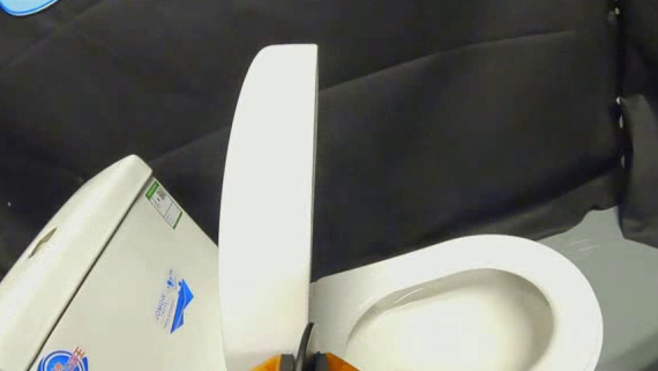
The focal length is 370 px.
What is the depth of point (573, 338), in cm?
32.2
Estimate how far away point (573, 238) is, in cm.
94.9
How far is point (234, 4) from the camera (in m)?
0.626
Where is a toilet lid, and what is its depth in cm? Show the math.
Location: (264, 237)
Endpoints: (220, 210), (311, 214)
Size in the image = √((311 - 220)² + (214 - 210)²) = 91 px
Physical size ≈ 3.5 cm
Depth = focal length × physical size / size in the image = 370 × 3.5 / 91 = 14.2 cm
